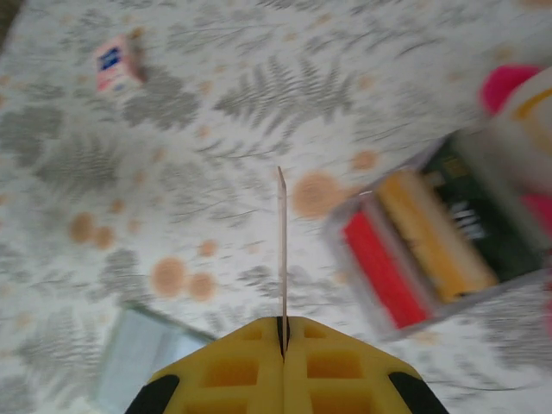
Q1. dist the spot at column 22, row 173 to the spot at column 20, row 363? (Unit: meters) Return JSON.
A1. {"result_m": 0.254}

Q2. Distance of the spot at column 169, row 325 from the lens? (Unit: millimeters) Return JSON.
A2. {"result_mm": 330}

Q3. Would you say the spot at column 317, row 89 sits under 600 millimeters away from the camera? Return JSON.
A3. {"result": true}

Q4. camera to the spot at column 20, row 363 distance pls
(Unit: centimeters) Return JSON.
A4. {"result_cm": 38.7}

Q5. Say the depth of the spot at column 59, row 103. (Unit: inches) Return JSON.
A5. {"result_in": 19.1}

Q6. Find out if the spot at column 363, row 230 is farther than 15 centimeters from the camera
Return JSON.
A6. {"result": true}

